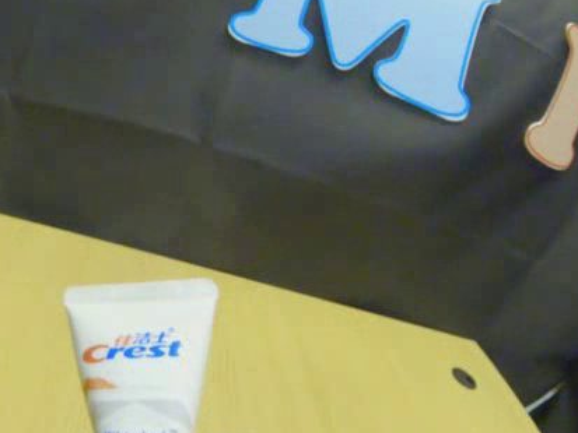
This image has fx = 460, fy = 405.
### Tell me the distance from the camera to the white toothpaste tube at 143,395. Report lengths in inches.
3.7 in.

### In this image, is point 440,429 over 40 in away from the camera? (yes/no)
No.

### Which is more close to camera, point 261,4 or point 293,275?
Point 261,4.

### closer one? point 325,348 / point 247,257
Point 325,348.

